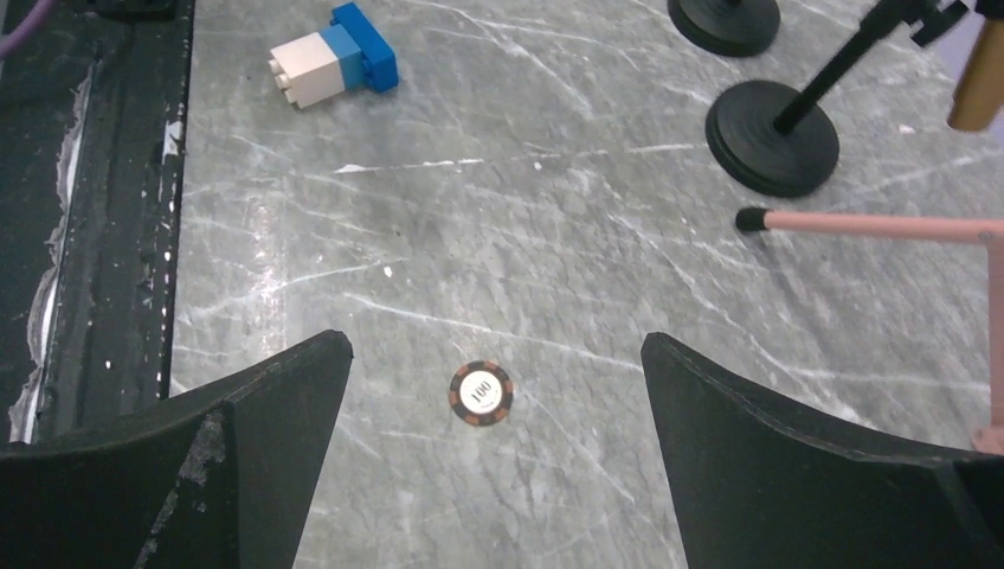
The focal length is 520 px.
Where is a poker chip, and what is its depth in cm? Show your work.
Location: (482, 384)
Edges: (449, 393), (512, 393)
Apparent size = 512 - 449 = 63 px
Actual size: about 4.0 cm
Depth = focal length * actual size / apparent size = 520 * 4.0 / 63 = 33.0 cm
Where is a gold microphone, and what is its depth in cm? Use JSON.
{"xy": [977, 80], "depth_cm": 32.5}
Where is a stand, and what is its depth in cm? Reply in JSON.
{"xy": [768, 127], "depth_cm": 42.5}
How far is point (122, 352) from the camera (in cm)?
30.5
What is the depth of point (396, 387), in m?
0.320
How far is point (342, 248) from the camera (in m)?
0.352
